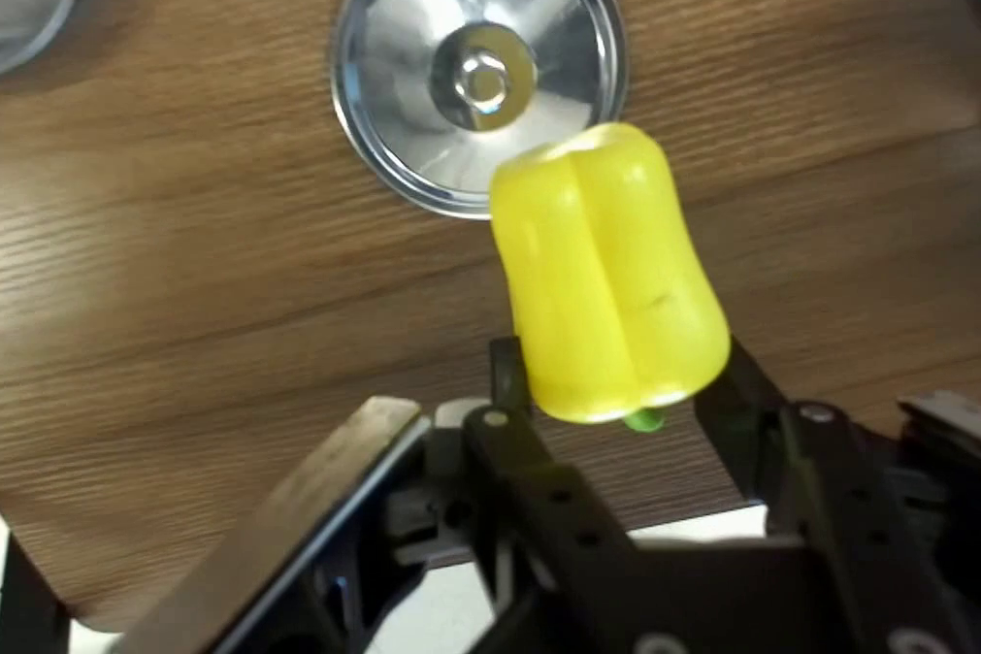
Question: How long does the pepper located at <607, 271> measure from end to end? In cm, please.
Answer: 6.1

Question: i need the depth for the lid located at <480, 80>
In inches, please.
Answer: 9.5

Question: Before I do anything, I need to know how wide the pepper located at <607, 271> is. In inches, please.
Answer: 1.6

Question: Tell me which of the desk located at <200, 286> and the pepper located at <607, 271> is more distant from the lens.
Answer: desk

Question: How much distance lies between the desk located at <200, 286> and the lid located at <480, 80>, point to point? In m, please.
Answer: 0.134

